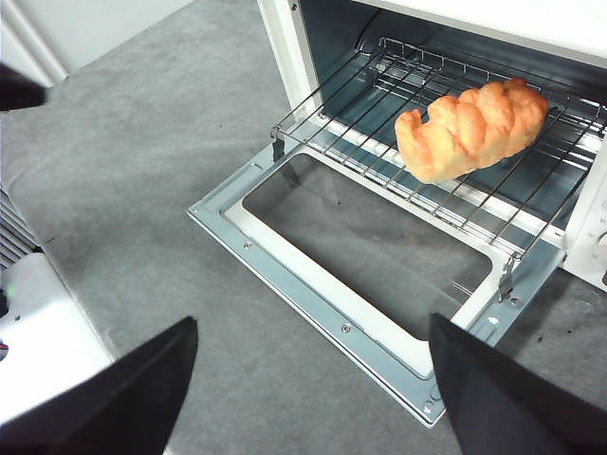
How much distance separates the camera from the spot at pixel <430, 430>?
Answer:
Roughly 30.5 cm from the viewpoint.
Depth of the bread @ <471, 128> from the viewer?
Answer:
Its depth is about 30.4 cm.
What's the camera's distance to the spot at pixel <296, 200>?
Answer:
Approximately 45.9 cm.
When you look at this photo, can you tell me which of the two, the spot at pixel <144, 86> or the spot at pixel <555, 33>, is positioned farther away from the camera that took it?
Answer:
Looks like the spot at pixel <144, 86>.
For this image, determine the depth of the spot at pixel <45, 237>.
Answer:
50.0 cm.
